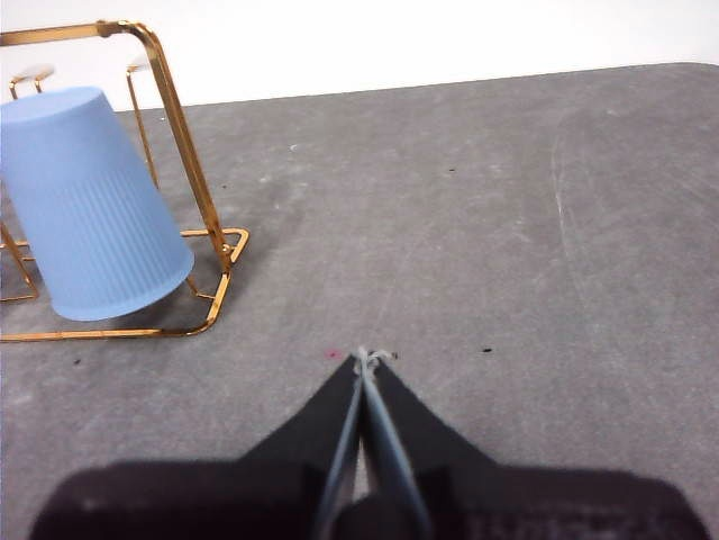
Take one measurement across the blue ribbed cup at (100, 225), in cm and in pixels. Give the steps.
Actual size ≈ 11.9 cm
Endpoints: (48, 92), (134, 310)
Size in pixels = √((134 − 48)² + (310 − 92)²) = 234 px
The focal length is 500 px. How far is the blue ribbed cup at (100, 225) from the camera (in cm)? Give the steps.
Distance = focal length × actual size / size in pixels = 500 × 11.9 / 234 = 25.4 cm
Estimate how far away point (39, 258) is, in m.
0.268
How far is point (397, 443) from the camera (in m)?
0.085
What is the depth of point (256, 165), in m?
0.534
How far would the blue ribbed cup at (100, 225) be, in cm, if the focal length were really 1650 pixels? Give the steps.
Distance = focal length × actual size / size in pixels = 1650 × 11.9 / 234 = 83.9 cm
